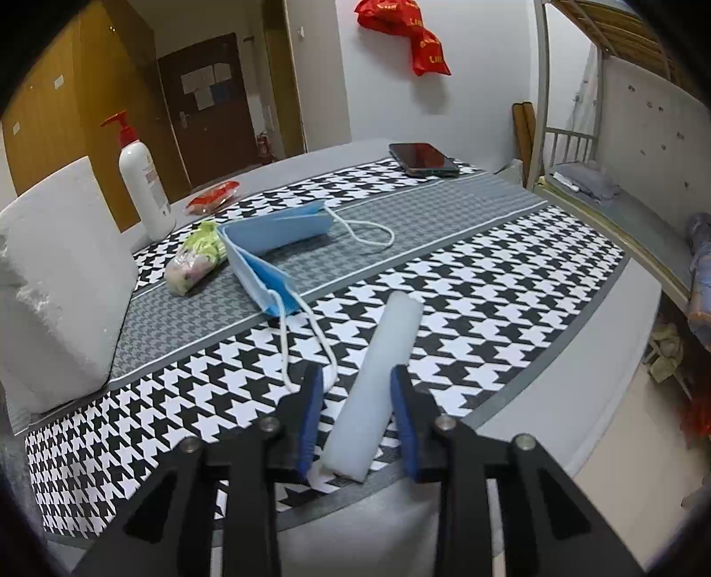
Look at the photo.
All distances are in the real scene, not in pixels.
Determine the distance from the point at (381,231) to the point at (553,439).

21 centimetres

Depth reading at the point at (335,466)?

10 centimetres

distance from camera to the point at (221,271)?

23 centimetres

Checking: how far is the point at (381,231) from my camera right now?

24 centimetres

